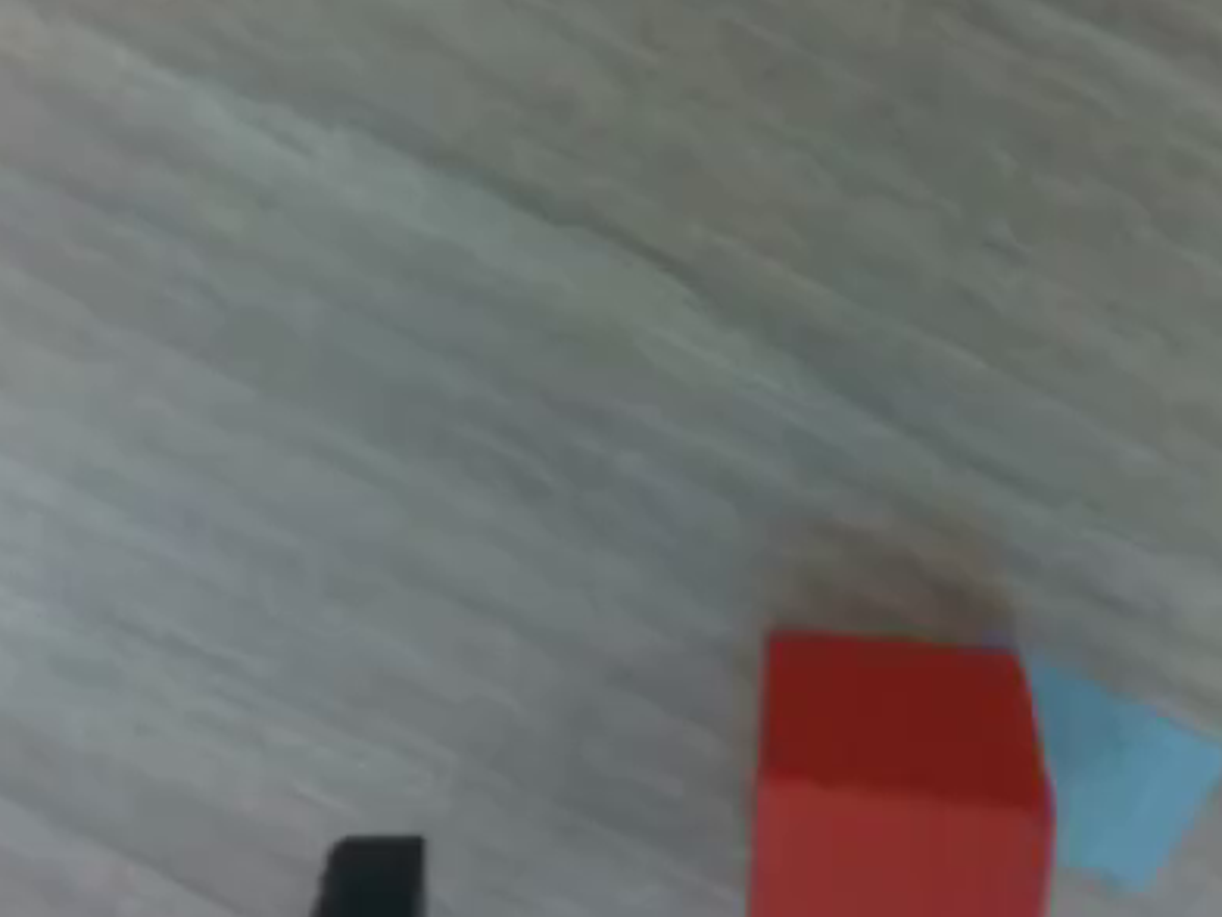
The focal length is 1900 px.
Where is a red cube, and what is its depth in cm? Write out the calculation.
Location: (905, 803)
Opposite edges: (755, 798), (1051, 813)
Span in the image = sqrt((1051 - 755)**2 + (813 - 798)**2) = 296 px
Real span ~ 2.5 cm
Depth = focal length * real span / span in the image = 1900 * 2.5 / 296 = 16.0 cm
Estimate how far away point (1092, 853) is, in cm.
19.1
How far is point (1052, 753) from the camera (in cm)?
18.8
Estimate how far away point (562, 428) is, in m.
0.183
